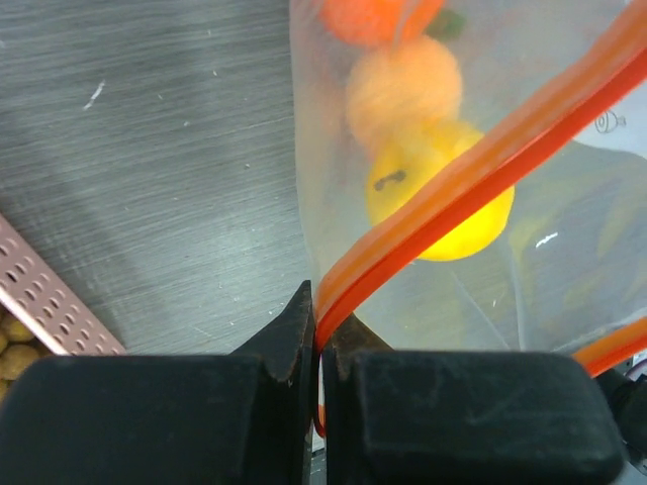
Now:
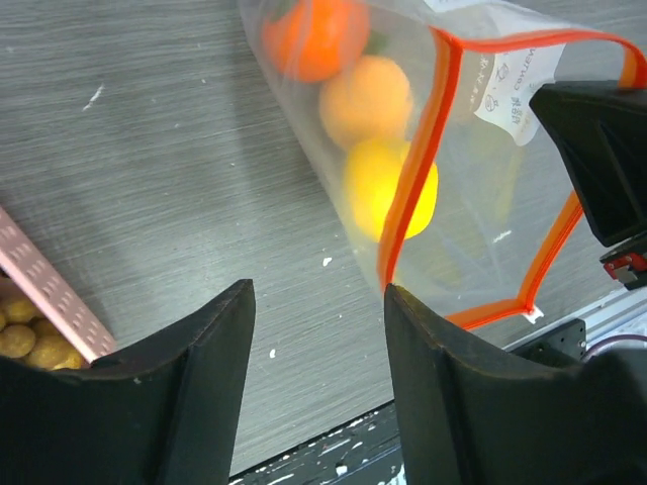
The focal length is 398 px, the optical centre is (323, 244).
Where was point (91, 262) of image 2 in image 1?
[99, 271]
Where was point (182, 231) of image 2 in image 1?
[193, 238]
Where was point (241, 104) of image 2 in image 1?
[257, 98]
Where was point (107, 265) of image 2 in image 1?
[116, 273]
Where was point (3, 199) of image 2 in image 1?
[4, 207]
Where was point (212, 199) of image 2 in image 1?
[226, 203]
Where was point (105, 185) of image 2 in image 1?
[111, 190]
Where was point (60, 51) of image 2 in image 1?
[55, 44]
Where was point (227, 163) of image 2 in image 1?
[242, 164]
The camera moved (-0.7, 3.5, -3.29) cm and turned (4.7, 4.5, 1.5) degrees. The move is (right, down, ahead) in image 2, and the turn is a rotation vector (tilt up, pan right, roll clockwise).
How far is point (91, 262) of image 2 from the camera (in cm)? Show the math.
In image 1: (99, 271)
Lens distortion: small
Corrected for the turn = (99, 271) rotated by (-4.7, -4.5, -1.5) degrees = (55, 313)
Shift in y = 313 - 262 = 51 px
Pixels from centre = 313 - 244 = 69 px
Depth = (focal length * move down - pixels from centre * move ahead) / shift = (398 * 3.5 - 69 * (-3.29)) / 51 = (1393 - (-227.01)) / 51 = 1620.01 / 51 = 31.8 cm
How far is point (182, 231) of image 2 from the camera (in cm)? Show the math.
In image 1: (193, 238)
Lens distortion: small
Corrected for the turn = (193, 238) rotated by (-4.7, -4.5, -1.5) degrees = (157, 275)
Shift in y = 275 - 231 = 44 px
Pixels from centre = 275 - 244 = 31 px
Depth = (focal length * move down - pixels from centre * move ahead) / shift = (398 * 3.5 - 31 * (-3.29)) / 44 = (1393 - (-101.99)) / 44 = 1494.99 / 44 = 34.0 cm
